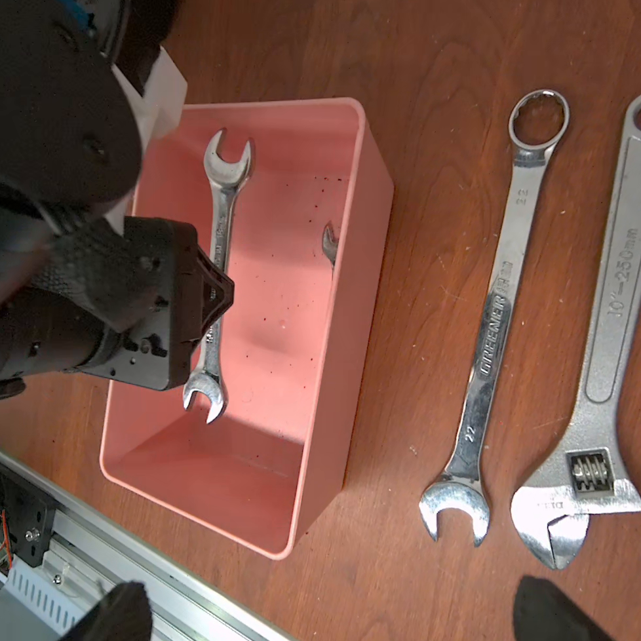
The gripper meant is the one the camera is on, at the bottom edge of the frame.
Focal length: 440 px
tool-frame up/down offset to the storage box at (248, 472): Down: 0.132 meters.
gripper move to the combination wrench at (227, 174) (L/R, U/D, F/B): Left: 0.070 meters; up: 0.064 meters; forward: 0.213 meters.
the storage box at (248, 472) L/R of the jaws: Left.
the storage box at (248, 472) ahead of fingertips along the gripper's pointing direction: 0.201 meters.
